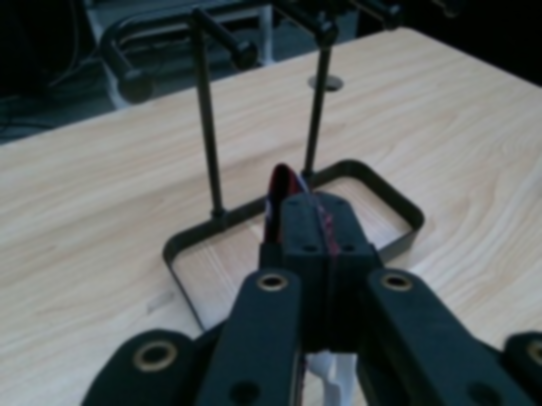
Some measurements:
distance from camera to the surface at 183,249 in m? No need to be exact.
I'd estimate 0.30 m.
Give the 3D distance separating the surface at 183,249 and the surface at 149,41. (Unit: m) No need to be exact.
~1.94 m
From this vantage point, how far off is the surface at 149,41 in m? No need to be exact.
About 1.93 m from the camera.
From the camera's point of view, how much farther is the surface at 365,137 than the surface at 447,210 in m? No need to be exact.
Close to 0.08 m.
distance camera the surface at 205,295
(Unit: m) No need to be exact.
About 0.27 m.
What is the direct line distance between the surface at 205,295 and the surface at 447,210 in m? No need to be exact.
Approximately 0.24 m.
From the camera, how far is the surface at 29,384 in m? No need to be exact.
It's roughly 0.24 m from the lens.
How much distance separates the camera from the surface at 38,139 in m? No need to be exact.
The surface at 38,139 sits about 0.41 m away.
